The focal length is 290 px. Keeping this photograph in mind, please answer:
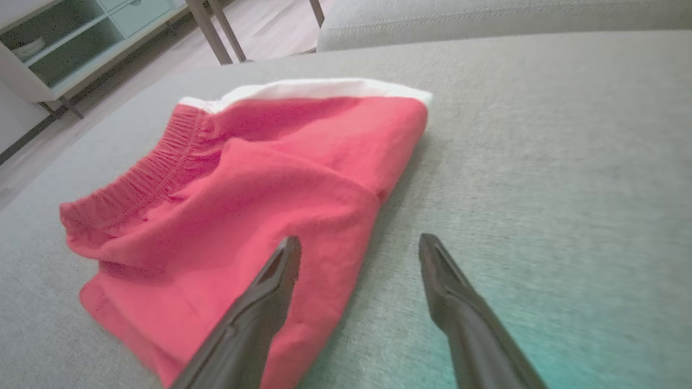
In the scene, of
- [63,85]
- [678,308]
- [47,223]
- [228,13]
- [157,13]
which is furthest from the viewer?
[228,13]

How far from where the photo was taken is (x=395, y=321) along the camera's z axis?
4.45 inches

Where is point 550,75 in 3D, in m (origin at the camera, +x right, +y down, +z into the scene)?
(0.133, -0.078, 0.190)

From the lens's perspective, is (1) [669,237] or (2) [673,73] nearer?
(1) [669,237]

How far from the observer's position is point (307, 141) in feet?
0.470

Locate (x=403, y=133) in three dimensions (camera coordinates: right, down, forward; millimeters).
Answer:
(28, -29, 144)

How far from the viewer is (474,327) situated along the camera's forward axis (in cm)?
6.7

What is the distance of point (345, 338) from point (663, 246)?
0.127 metres

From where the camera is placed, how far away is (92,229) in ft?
0.473

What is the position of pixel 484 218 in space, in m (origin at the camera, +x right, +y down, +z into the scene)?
(0.063, 0.011, 0.130)

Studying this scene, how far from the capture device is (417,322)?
0.361ft

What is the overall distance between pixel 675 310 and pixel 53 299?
0.335 meters

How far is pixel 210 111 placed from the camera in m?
0.172

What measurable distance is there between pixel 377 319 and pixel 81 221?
151 millimetres

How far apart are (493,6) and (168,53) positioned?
2238 mm

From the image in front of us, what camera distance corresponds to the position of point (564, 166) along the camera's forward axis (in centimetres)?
13.6

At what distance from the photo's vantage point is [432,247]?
0.095 m

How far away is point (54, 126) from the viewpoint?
1.748 meters

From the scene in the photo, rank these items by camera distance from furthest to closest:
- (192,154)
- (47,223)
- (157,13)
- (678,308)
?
(157,13)
(47,223)
(192,154)
(678,308)

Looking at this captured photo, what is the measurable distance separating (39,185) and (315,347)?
0.423m

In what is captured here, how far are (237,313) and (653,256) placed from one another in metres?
0.144

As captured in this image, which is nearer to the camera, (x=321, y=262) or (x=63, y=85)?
(x=321, y=262)

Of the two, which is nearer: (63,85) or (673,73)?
(673,73)
